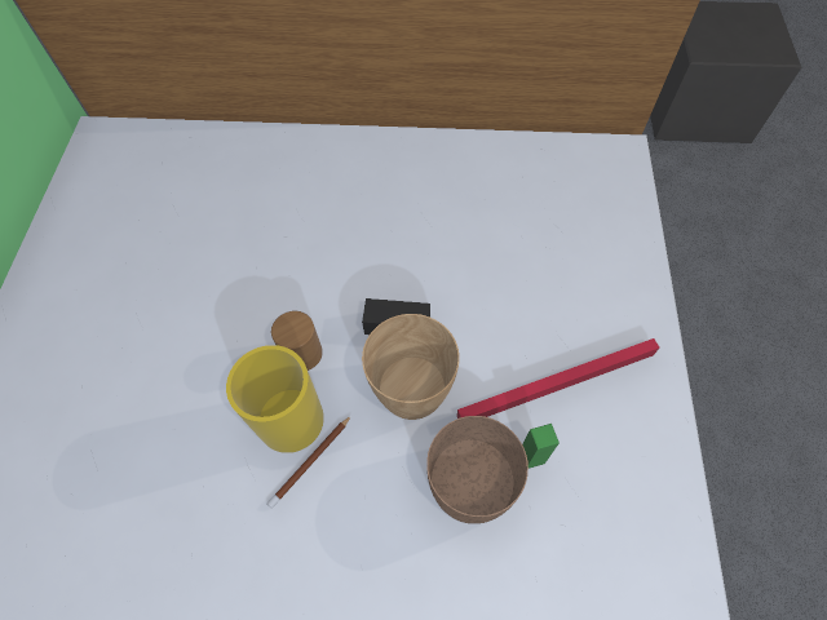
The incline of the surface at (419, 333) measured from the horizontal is 83°.
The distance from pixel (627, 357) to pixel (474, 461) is 7.6 inches.
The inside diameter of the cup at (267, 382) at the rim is 2.5 inches.
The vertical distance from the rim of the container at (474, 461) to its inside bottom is 2.3 inches.
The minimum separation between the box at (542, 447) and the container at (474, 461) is 0.4 inches.
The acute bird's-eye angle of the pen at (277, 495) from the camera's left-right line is 50°.
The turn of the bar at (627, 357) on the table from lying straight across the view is 20°.
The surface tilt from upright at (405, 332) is 7°.
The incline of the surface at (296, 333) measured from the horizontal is 0°.
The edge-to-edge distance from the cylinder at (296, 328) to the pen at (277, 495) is 2.7 inches.
